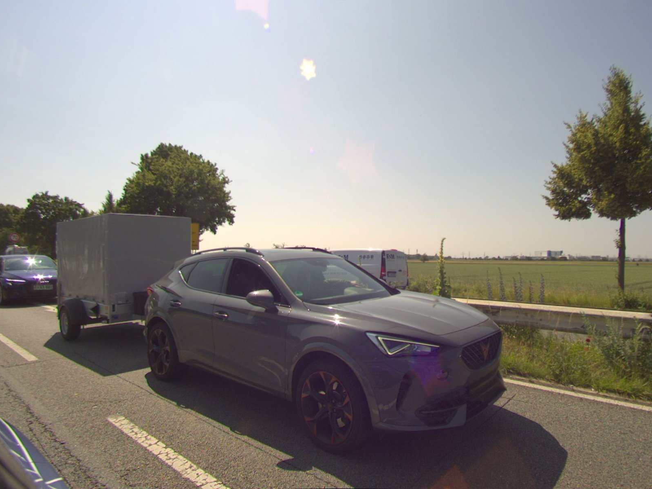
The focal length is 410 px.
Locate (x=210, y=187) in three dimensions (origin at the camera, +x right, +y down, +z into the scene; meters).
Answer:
(-10.78, -5.16, 38.52)

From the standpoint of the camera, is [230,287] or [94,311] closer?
[230,287]

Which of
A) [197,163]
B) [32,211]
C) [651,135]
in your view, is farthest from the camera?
[32,211]

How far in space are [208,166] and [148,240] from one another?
3796 cm

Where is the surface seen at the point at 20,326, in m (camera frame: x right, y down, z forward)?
(-6.40, 1.66, 8.80)

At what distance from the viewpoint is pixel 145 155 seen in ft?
131

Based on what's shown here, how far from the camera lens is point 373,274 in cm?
446

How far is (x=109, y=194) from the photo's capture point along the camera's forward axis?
5837 centimetres

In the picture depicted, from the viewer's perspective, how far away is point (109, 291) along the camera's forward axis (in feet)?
20.8

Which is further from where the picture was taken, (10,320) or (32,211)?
(32,211)

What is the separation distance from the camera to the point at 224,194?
40.1 meters

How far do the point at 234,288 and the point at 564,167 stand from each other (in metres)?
18.0

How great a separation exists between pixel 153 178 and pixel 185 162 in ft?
10.7

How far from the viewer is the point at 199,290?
4323mm

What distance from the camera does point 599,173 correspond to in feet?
52.6

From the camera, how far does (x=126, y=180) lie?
37.9 meters

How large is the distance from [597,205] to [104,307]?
59.4 ft

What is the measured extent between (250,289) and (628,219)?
17089 millimetres

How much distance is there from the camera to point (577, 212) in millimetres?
17431

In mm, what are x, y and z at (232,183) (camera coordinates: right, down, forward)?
(-9060, -5752, 39701)

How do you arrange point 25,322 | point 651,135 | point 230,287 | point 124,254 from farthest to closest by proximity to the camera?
point 651,135 > point 25,322 > point 124,254 > point 230,287

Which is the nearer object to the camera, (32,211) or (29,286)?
(29,286)

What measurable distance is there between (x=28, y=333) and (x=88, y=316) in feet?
6.50
